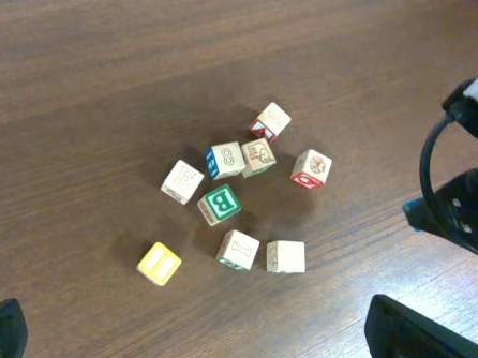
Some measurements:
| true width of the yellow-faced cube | 3.1 cm |
